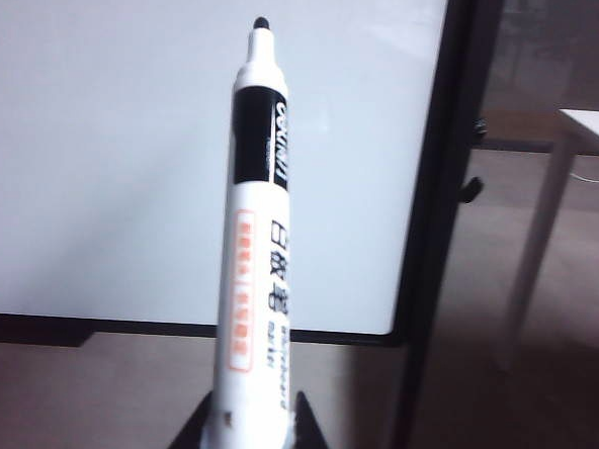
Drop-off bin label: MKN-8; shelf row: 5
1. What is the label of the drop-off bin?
The drop-off bin label is MKN-8.
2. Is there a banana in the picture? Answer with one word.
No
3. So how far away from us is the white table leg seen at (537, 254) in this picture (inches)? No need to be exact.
46
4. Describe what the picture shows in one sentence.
A white and black whiteboard marker is held upright in front of a whiteboard with a dark frame, with part of a white table visible on the right.
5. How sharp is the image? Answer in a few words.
Somewhat blurry and soft
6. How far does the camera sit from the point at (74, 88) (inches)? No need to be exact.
15
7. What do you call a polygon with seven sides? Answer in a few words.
A heptagon
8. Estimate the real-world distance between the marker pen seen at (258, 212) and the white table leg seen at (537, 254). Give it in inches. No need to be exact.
49
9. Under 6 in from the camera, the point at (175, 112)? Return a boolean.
false
